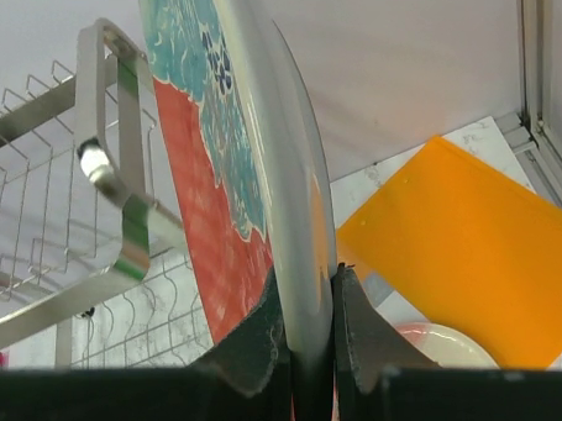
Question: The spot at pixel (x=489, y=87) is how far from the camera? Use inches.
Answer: 25.2

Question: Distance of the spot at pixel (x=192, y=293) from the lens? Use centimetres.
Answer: 77.1

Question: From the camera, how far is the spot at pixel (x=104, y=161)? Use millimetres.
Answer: 314

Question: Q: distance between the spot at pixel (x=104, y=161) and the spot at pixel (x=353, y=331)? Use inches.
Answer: 10.3

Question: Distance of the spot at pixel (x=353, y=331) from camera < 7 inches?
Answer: Yes

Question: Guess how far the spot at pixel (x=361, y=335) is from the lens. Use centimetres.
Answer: 8.9

